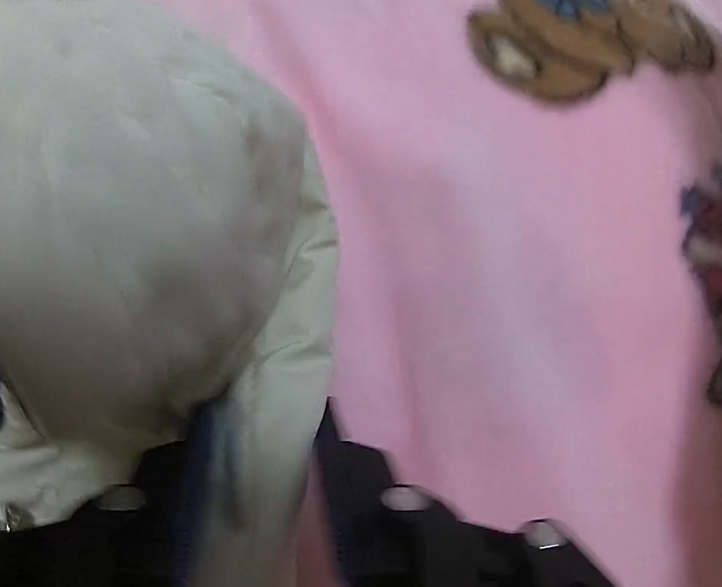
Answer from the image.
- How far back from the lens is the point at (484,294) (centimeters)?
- Looks like 16.7 cm.
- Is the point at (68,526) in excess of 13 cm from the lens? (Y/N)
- N
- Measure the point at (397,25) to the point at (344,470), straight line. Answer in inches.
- It's about 9.5 in.
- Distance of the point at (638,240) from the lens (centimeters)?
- It's about 17.1 cm away.
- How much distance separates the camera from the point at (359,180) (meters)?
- That's 0.193 m.
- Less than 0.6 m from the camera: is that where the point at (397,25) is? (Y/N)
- Y
